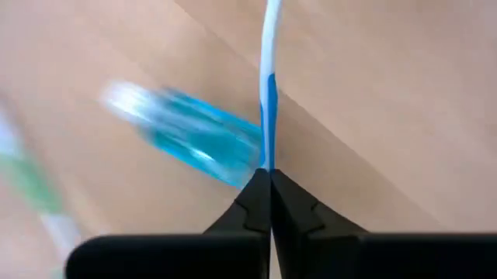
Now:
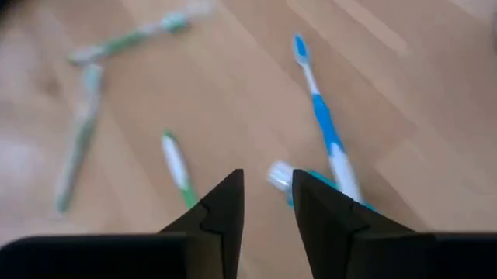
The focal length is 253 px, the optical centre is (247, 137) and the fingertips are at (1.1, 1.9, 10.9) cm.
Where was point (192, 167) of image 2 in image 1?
[28, 128]
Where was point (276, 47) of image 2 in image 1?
out of view
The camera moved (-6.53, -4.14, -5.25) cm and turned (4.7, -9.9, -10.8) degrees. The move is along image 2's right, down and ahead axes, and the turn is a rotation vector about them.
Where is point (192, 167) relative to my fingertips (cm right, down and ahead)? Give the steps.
Same point in image 1: (28, 128)
Lens distortion: small
With the camera's turn undone = (28, 128) rotated by (-4.7, 9.9, 10.8) degrees = (99, 116)
Shift in x = 99 − 192 = -93 px
Pixels from centre = 99 − 247 = -148 px
Depth = (focal length × move right − pixels from centre × move ahead) / shift = (253 × (-6.53) − (-148) × (-5.25)) / (-93) = (-1652.09 − 777) / (-93) = -2429.09 / (-93) = 26.1 cm
Right of the camera = (x − centre x) × depth / focal length = (192 − 247) × 26.1 / 253 = -5.7 cm
Down from the camera = (y − centre y) × depth / focal length = (167 − 137) × 26.1 / 253 = 3.1 cm
Offset = (right, down, depth) − fingertips = (-5.7, 3.1, 26.1) − (1.1, 1.9, 10.9) = (-6.8, 1.2, 15.2) cm
If I closed now, would that point be between the fingertips? no
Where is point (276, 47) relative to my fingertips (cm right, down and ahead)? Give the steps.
Same point in image 1: out of view, so can't triangulate
Depth ≈ 25.9 cm
Right of the camera = (x − centre x) × depth / focal length = (276 − 247) × 25.9 / 253 = 3.0 cm
Down from the camera = (y − centre y) × depth / focal length = (47 − 137) × 25.9 / 253 = -9.2 cm
Offset = (right, down, depth) − fingertips = (3.0, -9.2, 25.9) − (1.1, 1.9, 10.9) = (1.9, -11.1, 15.0) cm
If I closed now, would that point be between the fingertips? no
